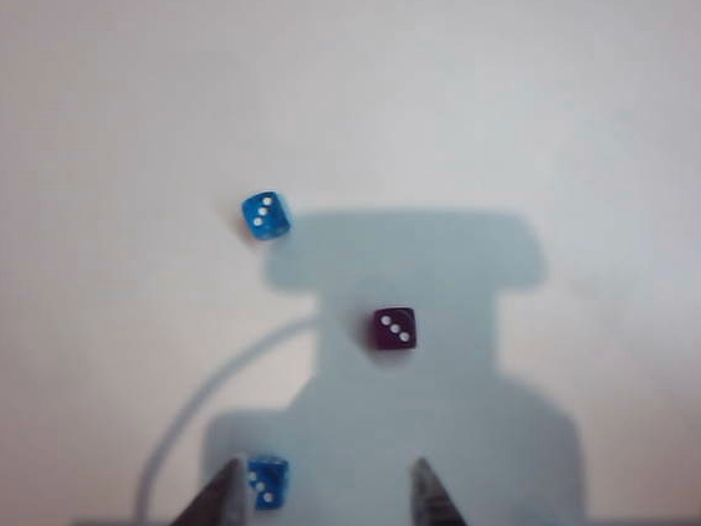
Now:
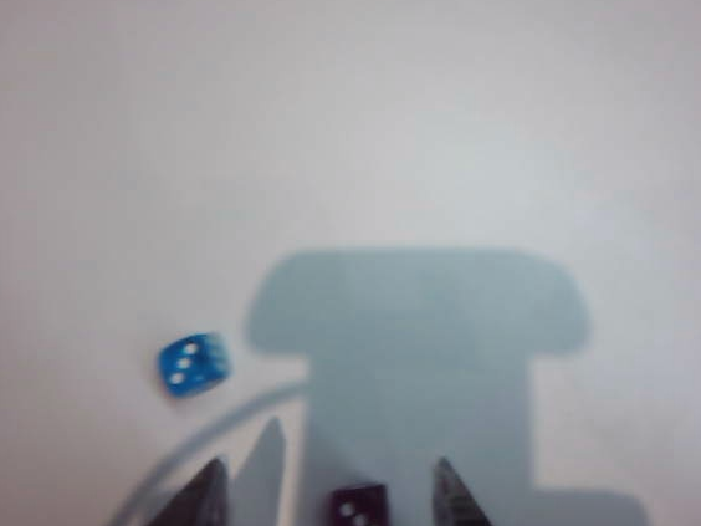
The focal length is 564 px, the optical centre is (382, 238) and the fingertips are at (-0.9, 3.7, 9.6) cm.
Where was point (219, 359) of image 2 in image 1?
[286, 213]
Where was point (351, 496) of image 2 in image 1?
[388, 312]
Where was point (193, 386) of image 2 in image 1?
[267, 232]
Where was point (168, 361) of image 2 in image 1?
[250, 208]
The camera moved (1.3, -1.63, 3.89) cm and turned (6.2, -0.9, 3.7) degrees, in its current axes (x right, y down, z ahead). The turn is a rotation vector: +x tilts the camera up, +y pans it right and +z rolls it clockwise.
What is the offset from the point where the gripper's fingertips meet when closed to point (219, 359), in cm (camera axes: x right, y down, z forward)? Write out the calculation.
In image 1: (286, 213)
Lens distortion: small
With the camera's turn undone = (286, 213) rotated by (-6.2, 0.9, -3.7) degrees = (296, 280)
Parallax in y = 280 - 359 = -79 px
Pixels from centre = 280 - 238 = 42 px
Depth = (focal length · move down - pixels from centre · move ahead) / parallax = (564 · (-1.63) - 42 · 3.89) / (-79) = (-919.32 - 163.38) / (-79) = -1082.7 / (-79) = 13.7 cm
Right of the camera = (x - centre x) · depth / focal length = (219 - 382) · 13.7 / 564 = -4.0 cm
Down from the camera = (y - centre y) · depth / focal length = (359 - 238) · 13.7 / 564 = 2.9 cm
From the fingertips = (right, down, depth) - fingertips = (-4.0, 2.9, 13.7) - (-0.9, 3.7, 9.6) = (-3.1, -0.8, 4.1) cm
Would closing now pinch that exact spot? no
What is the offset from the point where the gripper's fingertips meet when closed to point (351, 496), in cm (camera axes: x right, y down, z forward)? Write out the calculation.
In image 1: (388, 312)
Lens distortion: small
With the camera's turn undone = (388, 312) rotated by (-6.2, 0.9, -3.7) degrees = (404, 374)
Parallax in y = 374 - 496 = -122 px
Pixels from centre = 374 - 238 = 136 px
Depth = (focal length · move down - pixels from centre · move ahead) / parallax = (564 · (-1.63) - 136 · 3.89) / (-122) = (-919.32 - 529.04) / (-122) = -1448.36 / (-122) = 11.9 cm
Right of the camera = (x - centre x) · depth / focal length = (351 - 382) · 11.9 / 564 = -0.7 cm
Down from the camera = (y - centre y) · depth / focal length = (496 - 238) · 11.9 / 564 = 5.4 cm
From the fingertips = (right, down, depth) - fingertips = (-0.7, 5.4, 11.9) - (-0.9, 3.7, 9.6) = (0.2, 1.7, 2.3) cm
Would closing now pinch that exact spot? no
